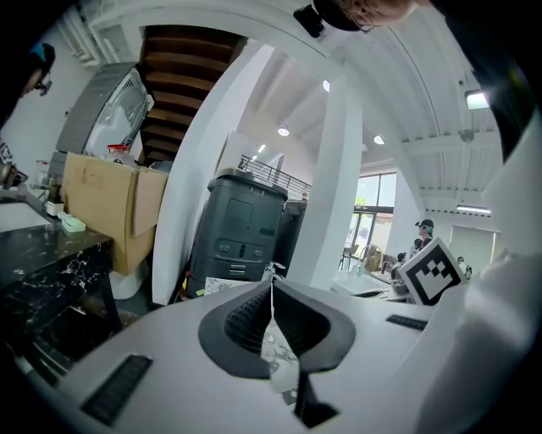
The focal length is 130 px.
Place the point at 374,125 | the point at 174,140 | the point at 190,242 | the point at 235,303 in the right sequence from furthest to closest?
the point at 374,125
the point at 174,140
the point at 190,242
the point at 235,303

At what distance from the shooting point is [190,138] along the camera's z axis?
1.812 ft

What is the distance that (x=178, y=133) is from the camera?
4.980 ft

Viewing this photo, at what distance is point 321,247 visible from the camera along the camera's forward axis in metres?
0.67

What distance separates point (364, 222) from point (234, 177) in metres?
6.25

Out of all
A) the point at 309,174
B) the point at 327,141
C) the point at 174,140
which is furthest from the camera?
the point at 309,174

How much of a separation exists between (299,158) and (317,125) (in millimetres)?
1565

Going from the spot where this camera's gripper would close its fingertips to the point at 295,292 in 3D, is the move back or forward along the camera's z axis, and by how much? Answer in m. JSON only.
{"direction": "back", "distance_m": 0.027}

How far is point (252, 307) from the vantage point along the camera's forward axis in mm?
78

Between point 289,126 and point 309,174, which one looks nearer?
point 289,126

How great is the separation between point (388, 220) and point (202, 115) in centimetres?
624.9

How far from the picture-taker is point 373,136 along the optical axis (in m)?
3.62

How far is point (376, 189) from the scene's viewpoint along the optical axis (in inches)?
188.38

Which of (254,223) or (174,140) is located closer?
(254,223)

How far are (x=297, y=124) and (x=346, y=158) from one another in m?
4.83

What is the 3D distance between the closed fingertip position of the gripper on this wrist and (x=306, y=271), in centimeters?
70.1

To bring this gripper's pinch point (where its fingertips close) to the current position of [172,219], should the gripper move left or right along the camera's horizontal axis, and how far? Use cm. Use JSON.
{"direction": "left", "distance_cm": 51.7}

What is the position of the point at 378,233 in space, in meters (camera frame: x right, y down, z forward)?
(4.453, 0.619, 4.393)

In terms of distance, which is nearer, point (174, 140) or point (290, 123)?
point (174, 140)

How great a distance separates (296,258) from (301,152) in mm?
5547

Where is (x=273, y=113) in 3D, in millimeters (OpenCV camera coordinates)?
(84, -3914, 3958)

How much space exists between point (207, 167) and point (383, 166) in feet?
22.04

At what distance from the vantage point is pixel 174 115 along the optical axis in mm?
1283

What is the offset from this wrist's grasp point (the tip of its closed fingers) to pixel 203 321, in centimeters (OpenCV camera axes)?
(-4.2, -0.2, -6.0)

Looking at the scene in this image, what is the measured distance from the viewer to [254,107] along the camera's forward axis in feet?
11.82

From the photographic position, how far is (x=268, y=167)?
5597mm

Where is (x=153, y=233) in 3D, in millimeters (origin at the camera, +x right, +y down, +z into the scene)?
(-612, 78, 530)
